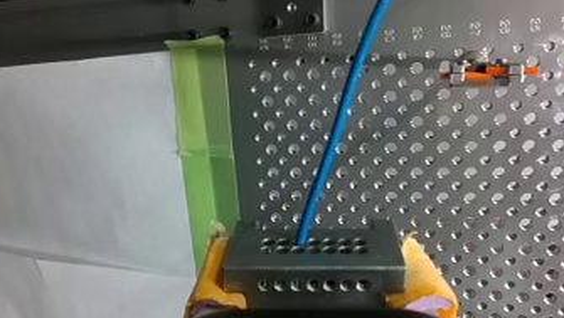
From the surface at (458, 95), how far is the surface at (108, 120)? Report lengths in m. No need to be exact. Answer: 0.31 metres
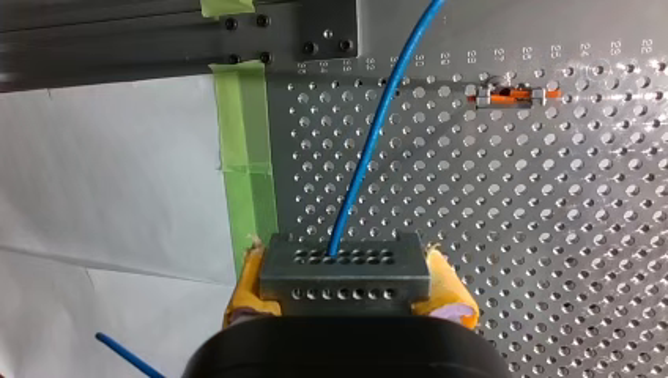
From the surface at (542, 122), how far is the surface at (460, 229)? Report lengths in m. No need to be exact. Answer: 0.11 metres
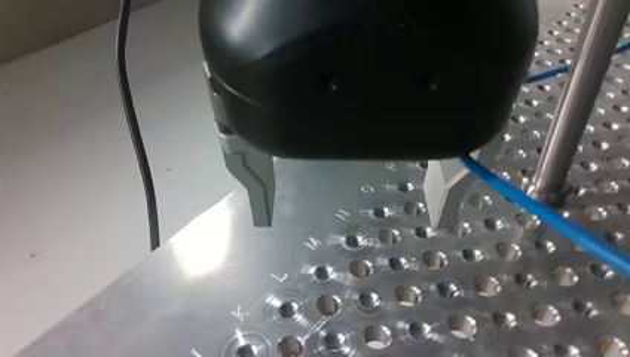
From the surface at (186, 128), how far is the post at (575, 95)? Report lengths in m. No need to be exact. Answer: 1.38 metres
